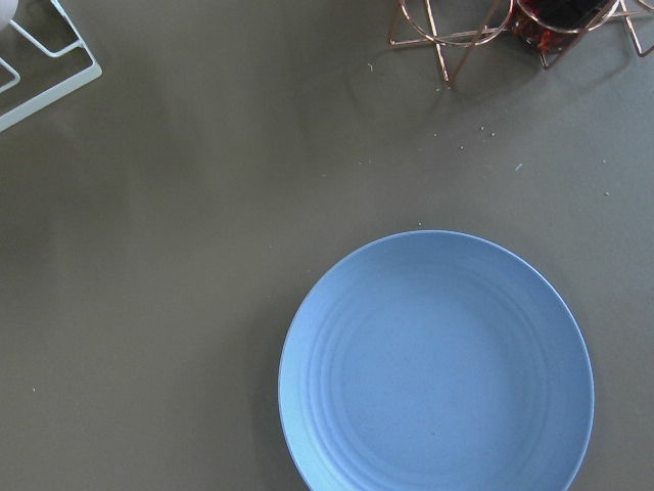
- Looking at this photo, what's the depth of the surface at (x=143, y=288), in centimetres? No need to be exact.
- 36 centimetres.
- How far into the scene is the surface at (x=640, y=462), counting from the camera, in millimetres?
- 361 millimetres.
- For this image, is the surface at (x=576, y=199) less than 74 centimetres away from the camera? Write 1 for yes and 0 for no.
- 1
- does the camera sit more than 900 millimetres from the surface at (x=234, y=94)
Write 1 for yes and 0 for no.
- 0
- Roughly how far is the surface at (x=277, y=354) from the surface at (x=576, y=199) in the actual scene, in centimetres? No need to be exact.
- 27 centimetres.
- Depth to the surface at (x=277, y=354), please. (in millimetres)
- 363 millimetres.
